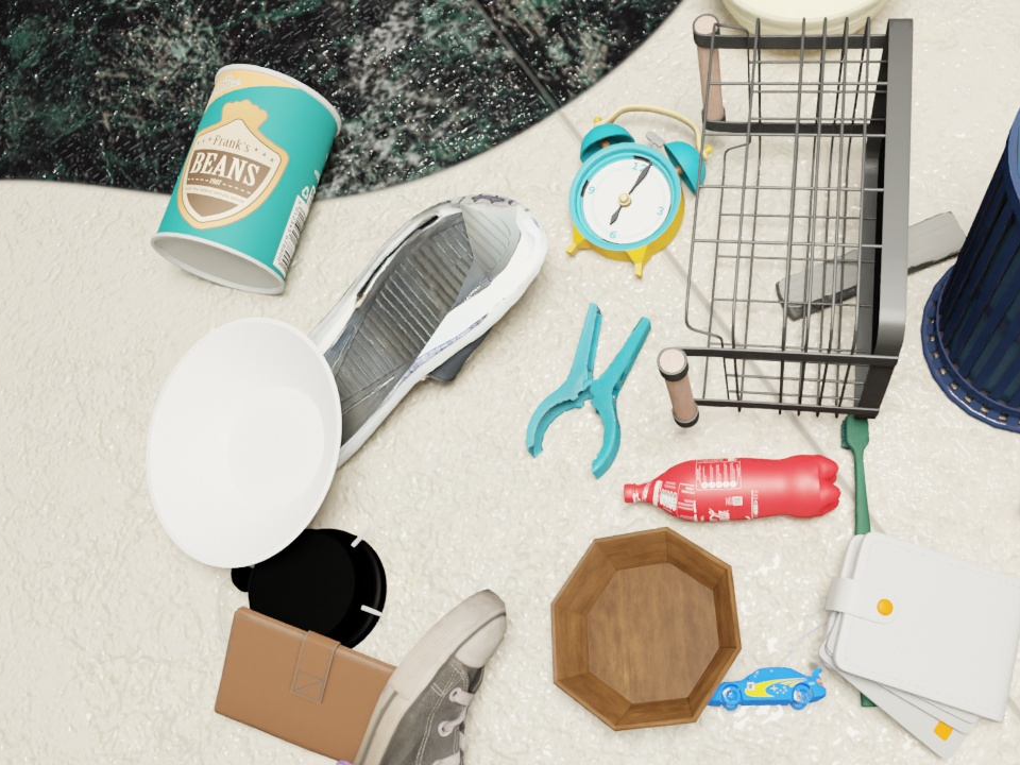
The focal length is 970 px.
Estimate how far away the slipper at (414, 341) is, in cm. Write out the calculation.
Edge pixels: (537, 222), (338, 464)
True size across the view ≈ 23.0 cm
Apparent size = √((537 − 338)² + (464 − 222)²) = 313 px
Distance from the camera = focal length × true size / apparent size = 970 × 23.0 / 313 = 71.3 cm
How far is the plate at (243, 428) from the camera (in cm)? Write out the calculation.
Edge pixels: (247, 317), (246, 567)
True size across the view ≈ 17.7 cm
Apparent size = √((247 − 246)² + (567 − 317)²) = 250 px
Distance from the camera = focal length × true size / apparent size = 970 × 17.7 / 250 = 68.7 cm
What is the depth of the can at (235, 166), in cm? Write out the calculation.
Edge pixels: (284, 75), (211, 282)
True size across the view ≈ 17.0 cm
Apparent size = √((284 − 211)² + (282 − 75)²) = 219 px
Distance from the camera = focal length × true size / apparent size = 970 × 17.0 / 219 = 75.3 cm
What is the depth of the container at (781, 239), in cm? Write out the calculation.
Edge pixels: (812, 33), (797, 411)
True size across the view ≈ 23.9 cm
Apparent size = √((812 − 797)² + (411 − 33)²) = 378 px
Distance from the camera = focal length × true size / apparent size = 970 × 23.9 / 378 = 61.3 cm
